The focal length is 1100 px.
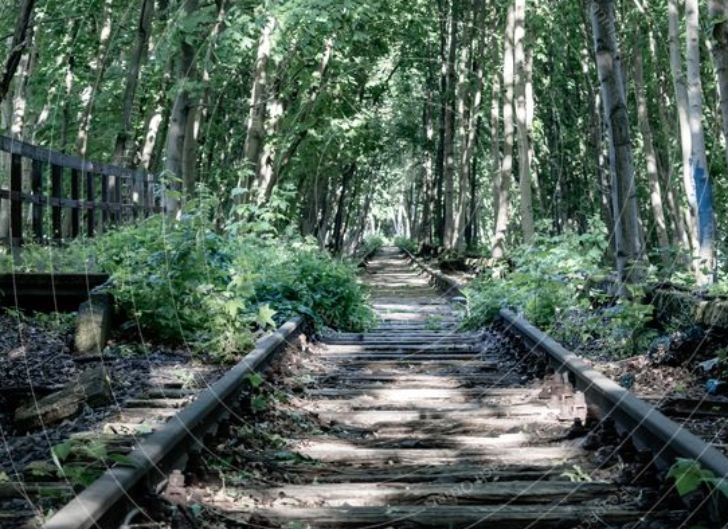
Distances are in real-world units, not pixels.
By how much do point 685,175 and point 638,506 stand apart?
54.4ft

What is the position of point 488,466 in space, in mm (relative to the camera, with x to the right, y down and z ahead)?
(627, 1018, 5562)

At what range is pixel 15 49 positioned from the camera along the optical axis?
12.8 metres

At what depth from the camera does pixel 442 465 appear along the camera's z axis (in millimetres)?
5648

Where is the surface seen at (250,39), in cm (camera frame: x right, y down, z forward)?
(-185, -367, 1790)

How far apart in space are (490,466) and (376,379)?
3.56m

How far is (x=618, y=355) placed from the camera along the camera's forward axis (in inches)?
369

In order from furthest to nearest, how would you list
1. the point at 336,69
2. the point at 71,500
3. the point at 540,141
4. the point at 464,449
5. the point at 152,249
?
1. the point at 540,141
2. the point at 336,69
3. the point at 152,249
4. the point at 464,449
5. the point at 71,500

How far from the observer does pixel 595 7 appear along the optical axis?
1174 cm

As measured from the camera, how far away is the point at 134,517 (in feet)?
13.7

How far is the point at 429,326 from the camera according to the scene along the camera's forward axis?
47.6 ft

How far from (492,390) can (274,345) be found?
189 cm

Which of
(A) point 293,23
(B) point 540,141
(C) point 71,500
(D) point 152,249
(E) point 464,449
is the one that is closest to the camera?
(C) point 71,500

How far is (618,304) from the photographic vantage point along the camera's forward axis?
9988 mm

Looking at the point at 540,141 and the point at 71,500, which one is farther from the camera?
the point at 540,141

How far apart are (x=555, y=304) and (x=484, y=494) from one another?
696cm

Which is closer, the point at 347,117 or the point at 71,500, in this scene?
the point at 71,500

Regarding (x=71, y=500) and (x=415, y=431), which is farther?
(x=415, y=431)

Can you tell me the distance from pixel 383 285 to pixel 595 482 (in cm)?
2406

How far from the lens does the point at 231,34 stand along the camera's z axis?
16755 mm

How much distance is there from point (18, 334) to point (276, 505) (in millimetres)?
5202

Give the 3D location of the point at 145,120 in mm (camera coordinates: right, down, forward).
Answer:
(-6184, -4097, 31264)

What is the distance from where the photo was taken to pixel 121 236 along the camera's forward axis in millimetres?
11666
